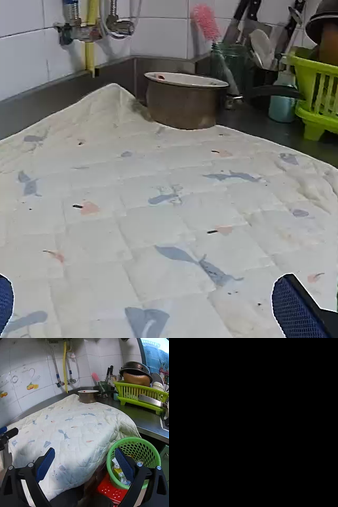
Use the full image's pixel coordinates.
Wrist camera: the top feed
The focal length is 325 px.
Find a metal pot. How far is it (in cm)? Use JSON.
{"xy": [185, 98], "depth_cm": 62.8}
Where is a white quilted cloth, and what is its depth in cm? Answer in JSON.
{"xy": [86, 245], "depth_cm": 36.7}
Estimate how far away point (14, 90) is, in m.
0.520
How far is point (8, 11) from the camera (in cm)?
44.8
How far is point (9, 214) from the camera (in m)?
0.413
